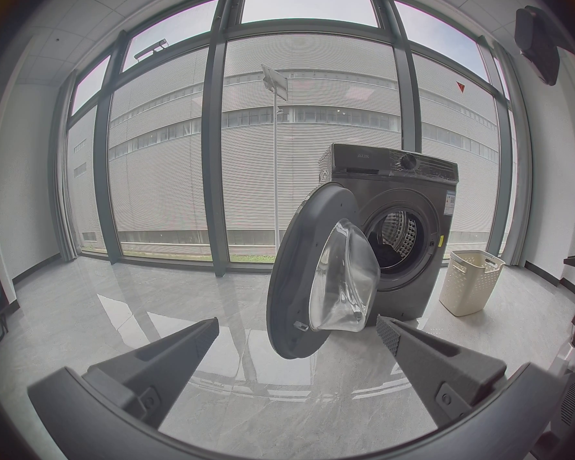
Is the camera closer to the surface at column 328, row 175 than to the surface at column 217, row 163? (Y/N)
Y.
Measure the surface at column 217, row 163 to the surface at column 319, row 311, straight line.
Looks like 1.204 meters.
The surface at column 221, row 246 — depth?
The surface at column 221, row 246 sits about 1.271 meters away.
Depth check: is the surface at column 279, row 163 in front of the surface at column 319, row 311 from the camera's point of view? (Y/N)
N.
How far away from the viewer does the surface at column 204, row 169 sit?
Somewhere near 1.063 meters.
Tell me the distance from the viewpoint to the surface at column 439, row 194.
Estimated at 0.533 meters.
